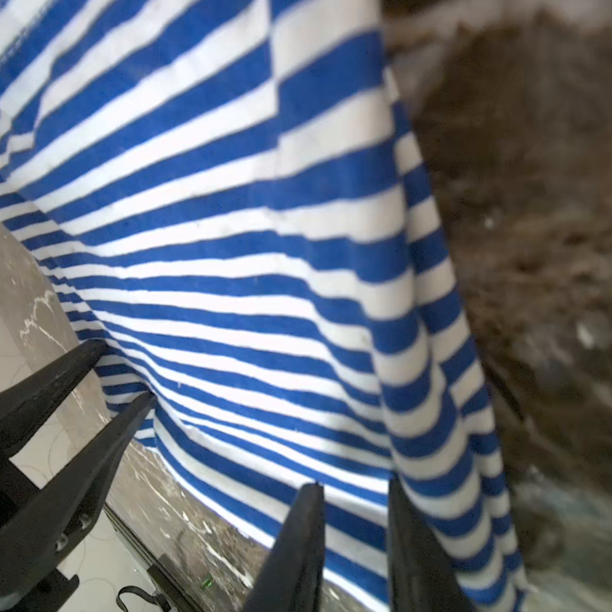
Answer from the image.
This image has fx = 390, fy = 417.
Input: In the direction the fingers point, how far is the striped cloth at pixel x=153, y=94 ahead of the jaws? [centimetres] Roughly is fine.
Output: About 2 cm
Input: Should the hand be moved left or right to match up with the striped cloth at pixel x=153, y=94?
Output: Left
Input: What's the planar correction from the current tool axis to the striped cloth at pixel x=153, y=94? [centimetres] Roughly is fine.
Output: 4 cm to the left and 8 cm up
